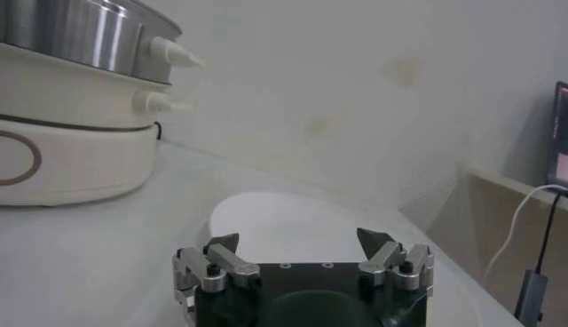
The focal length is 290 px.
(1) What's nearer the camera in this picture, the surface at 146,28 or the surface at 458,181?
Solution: Going with the surface at 146,28.
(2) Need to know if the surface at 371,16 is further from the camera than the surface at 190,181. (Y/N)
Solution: Y
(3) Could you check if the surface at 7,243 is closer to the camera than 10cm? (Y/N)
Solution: N
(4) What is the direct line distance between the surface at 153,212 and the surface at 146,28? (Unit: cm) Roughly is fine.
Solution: Straight line: 21cm.
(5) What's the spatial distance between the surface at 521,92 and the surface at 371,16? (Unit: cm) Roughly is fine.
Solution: About 41cm, straight-line.
